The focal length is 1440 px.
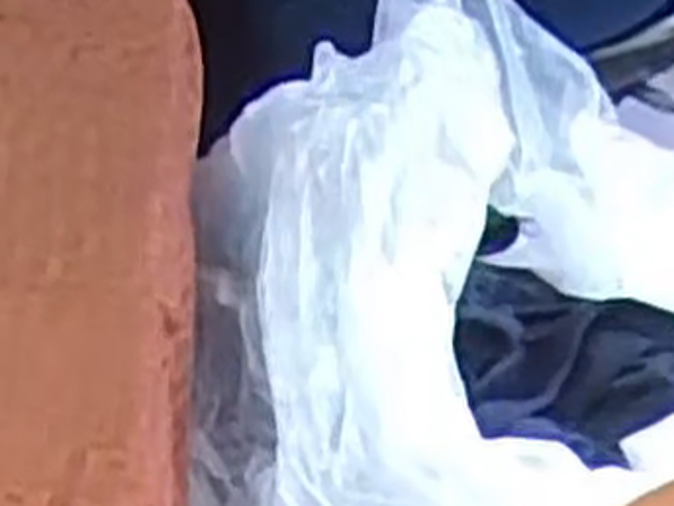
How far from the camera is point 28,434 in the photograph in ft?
1.468

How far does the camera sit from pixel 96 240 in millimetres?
577

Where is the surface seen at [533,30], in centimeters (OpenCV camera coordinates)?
(14.1, -16.1, 106.0)

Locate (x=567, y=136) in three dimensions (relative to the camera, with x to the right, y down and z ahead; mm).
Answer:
(163, -83, 1046)

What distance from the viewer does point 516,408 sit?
75.9cm

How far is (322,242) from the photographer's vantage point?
25.48 inches

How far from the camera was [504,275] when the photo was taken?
947mm

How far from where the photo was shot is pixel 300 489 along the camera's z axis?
0.629 metres

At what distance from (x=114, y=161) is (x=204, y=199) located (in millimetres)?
173

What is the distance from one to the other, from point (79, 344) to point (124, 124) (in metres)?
0.197

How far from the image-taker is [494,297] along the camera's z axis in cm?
89.8

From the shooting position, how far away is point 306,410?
638 millimetres

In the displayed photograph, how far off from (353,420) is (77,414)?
0.160 m

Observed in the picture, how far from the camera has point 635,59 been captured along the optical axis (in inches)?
48.10

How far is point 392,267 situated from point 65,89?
0.626ft

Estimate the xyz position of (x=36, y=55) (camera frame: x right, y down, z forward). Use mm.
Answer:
(-150, -98, 710)

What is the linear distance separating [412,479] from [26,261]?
180mm

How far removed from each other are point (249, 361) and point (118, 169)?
0.165 meters
